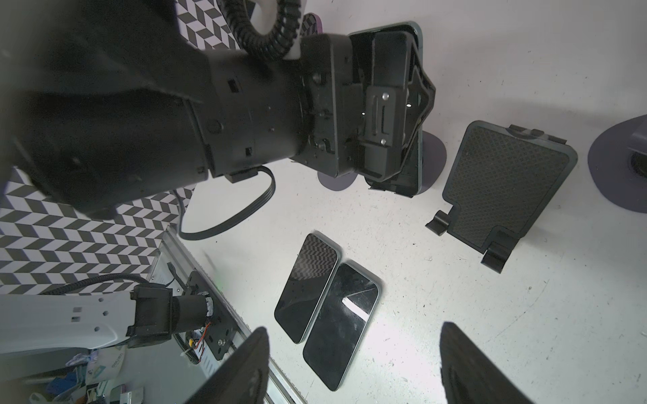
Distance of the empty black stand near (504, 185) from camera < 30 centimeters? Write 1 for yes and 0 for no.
1

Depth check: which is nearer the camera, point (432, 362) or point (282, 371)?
Going with point (432, 362).

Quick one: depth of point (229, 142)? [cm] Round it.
About 11 centimeters from the camera.

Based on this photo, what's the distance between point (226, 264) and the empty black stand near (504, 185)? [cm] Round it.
About 48 centimeters, straight-line.

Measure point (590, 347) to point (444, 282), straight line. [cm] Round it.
It comes to 12 centimeters.

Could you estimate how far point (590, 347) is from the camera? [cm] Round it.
Point (590, 347) sits about 19 centimeters away.

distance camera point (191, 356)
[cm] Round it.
It's 45 centimeters away.

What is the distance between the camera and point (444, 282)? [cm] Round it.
Approximately 25 centimeters.

